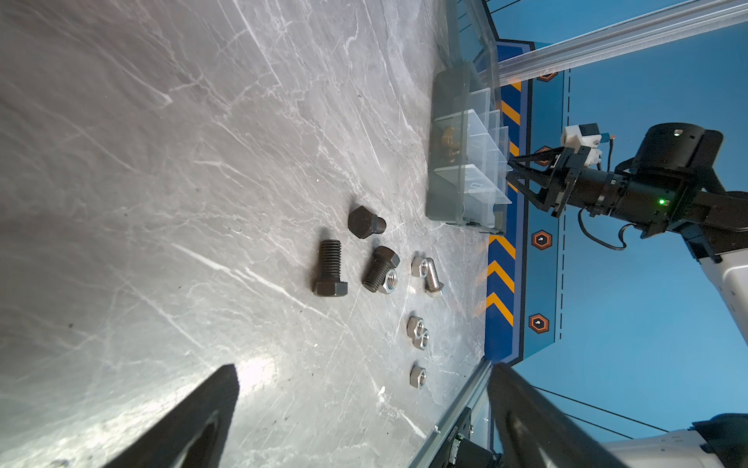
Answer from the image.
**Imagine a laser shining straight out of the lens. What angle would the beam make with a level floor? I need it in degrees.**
36

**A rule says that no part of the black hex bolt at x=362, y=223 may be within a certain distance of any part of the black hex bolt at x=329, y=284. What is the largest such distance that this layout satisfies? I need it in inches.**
1.1

